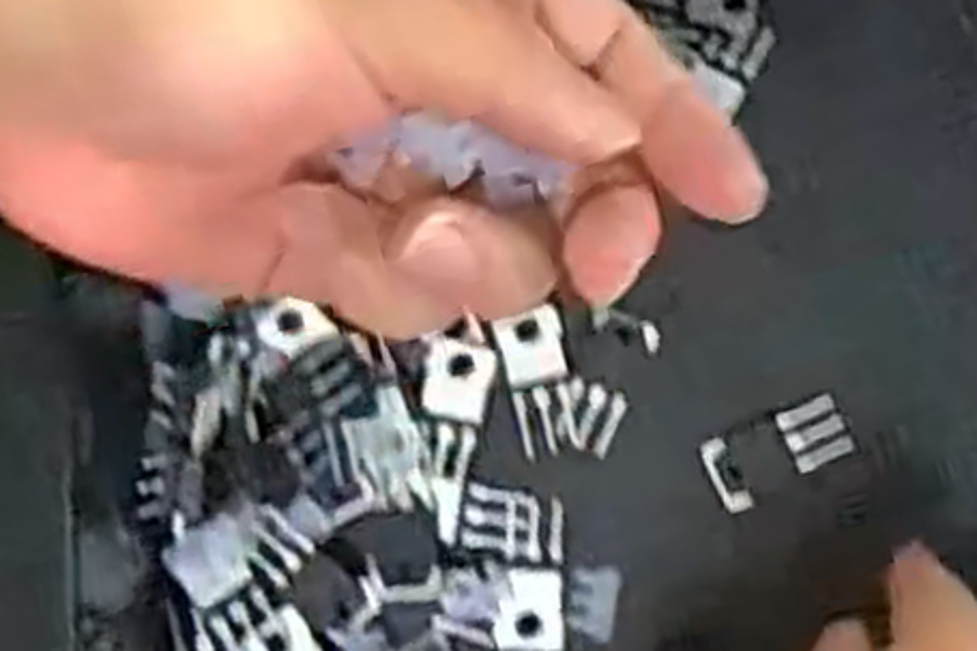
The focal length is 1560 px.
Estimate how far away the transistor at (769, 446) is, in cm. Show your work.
Edge pixels: (708, 485), (846, 415)
Actual span ≈ 3.7 cm
Span in the image = √((846 − 708)² + (485 − 415)²) = 155 px
Depth = focal length × actual span ÷ span in the image = 1560 × 3.7 ÷ 155 = 37.2 cm
